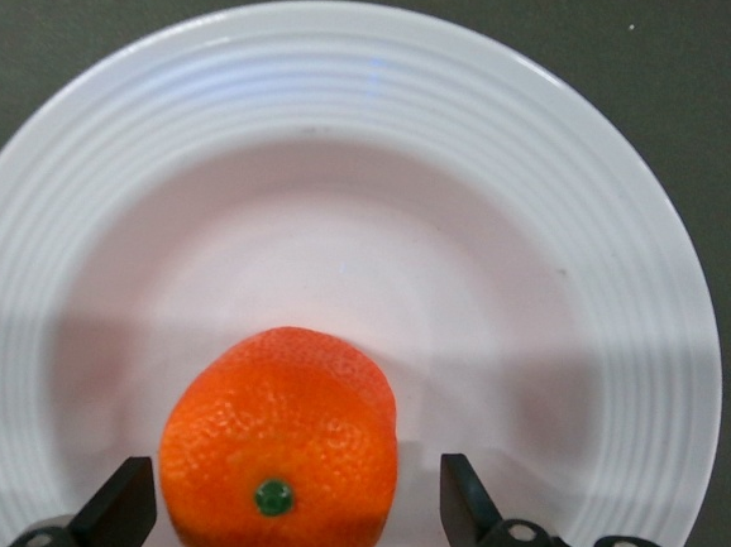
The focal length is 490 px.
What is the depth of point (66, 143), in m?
0.130
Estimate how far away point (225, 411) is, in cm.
11.7
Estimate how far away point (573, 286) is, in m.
0.135
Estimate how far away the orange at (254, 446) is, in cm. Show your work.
Physical span: about 6.0 cm
Edges: (169, 418), (394, 492)
Apparent span = sqrt((394 - 169)^2 + (492 - 418)^2) = 237 px
Depth = focal length * physical span / apparent span = 490 * 6.0 / 237 = 12.4 cm
